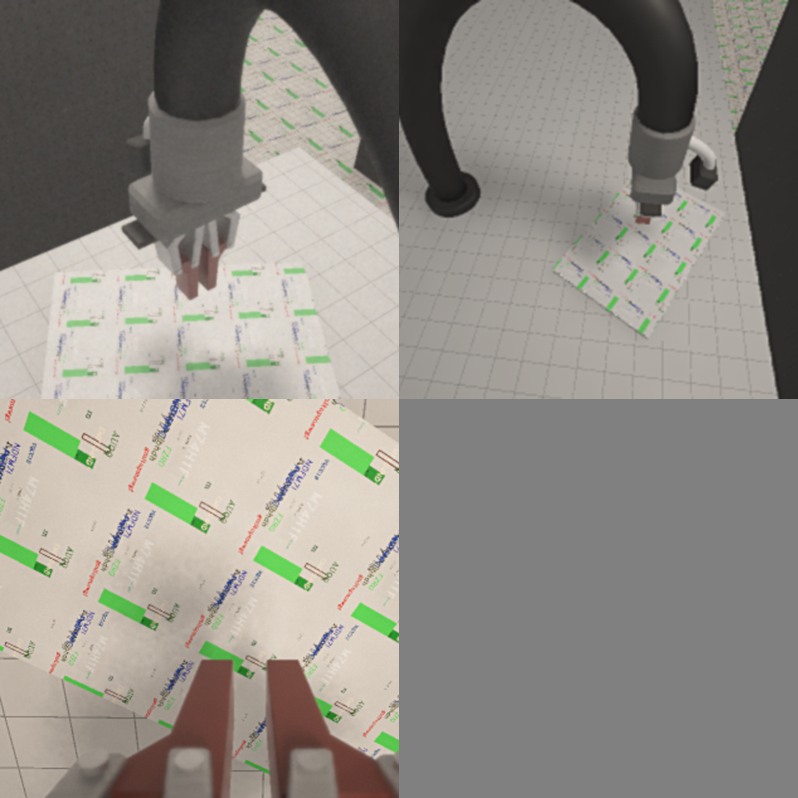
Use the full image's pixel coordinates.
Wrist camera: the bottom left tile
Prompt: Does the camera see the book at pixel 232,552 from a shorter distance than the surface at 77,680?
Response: Yes.

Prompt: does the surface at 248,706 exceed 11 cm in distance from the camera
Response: Yes.

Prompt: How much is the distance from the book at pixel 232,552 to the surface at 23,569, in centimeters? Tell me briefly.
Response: The distance from the book at pixel 232,552 to the surface at 23,569 is 9.3 cm.

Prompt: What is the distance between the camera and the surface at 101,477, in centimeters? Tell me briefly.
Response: In this image, the depth of the surface at 101,477 is roughly 15.6 cm.

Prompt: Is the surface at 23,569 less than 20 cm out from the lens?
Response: Yes.

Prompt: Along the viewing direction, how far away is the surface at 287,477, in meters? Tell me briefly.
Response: The surface at 287,477 has a depth from the camera of 0.146 m.

